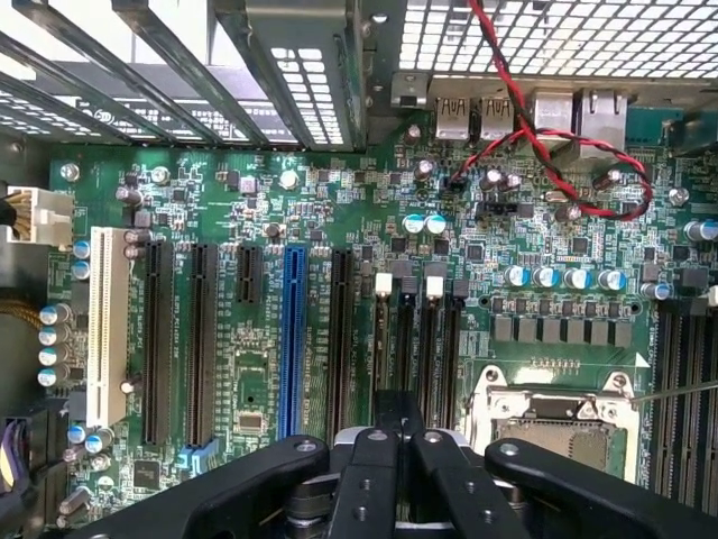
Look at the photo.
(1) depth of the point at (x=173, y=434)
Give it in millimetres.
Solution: Close to 201 millimetres.
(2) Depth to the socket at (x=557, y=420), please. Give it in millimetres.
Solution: Its depth is about 192 millimetres.
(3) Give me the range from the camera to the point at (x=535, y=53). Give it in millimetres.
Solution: About 141 millimetres.
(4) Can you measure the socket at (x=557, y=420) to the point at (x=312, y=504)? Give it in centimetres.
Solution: Roughly 13.6 centimetres in a straight line.
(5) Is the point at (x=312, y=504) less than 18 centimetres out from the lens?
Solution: Yes.
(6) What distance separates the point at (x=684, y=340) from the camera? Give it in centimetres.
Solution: Depth: 18.9 centimetres.
